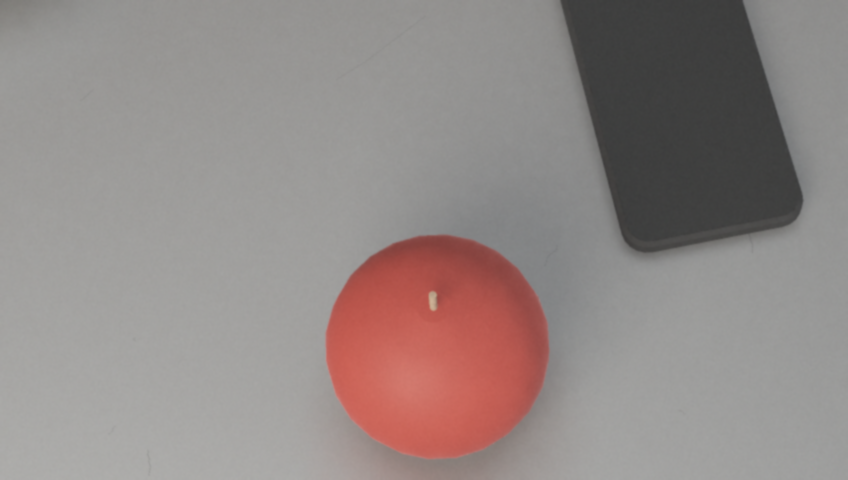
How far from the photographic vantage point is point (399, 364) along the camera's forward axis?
63.5cm

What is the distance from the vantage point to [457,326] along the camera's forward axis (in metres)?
0.635

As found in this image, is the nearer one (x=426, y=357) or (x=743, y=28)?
(x=426, y=357)

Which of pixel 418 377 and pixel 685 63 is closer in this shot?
pixel 418 377

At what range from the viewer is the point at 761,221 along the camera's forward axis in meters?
0.716

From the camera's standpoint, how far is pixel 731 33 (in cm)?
74.9

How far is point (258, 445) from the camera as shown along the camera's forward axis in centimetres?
69.6

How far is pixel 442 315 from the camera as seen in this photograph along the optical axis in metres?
0.636

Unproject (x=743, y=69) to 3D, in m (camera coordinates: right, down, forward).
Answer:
(0.124, -0.066, 0.742)

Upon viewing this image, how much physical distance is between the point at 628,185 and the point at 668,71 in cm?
5.2

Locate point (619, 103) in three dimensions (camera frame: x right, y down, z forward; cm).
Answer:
(7.5, -5.3, 73.8)

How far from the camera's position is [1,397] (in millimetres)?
708

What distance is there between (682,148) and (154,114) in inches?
8.12

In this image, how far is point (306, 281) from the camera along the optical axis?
72.2cm

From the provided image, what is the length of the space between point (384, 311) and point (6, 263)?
172 millimetres

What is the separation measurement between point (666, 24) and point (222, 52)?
17.6 cm

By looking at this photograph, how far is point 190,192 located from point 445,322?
0.490 ft

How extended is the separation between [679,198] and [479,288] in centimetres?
11.5

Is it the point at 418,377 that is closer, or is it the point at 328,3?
the point at 418,377

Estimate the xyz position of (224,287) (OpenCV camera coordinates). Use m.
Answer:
(-0.075, 0.018, 0.722)

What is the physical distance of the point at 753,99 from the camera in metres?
0.737
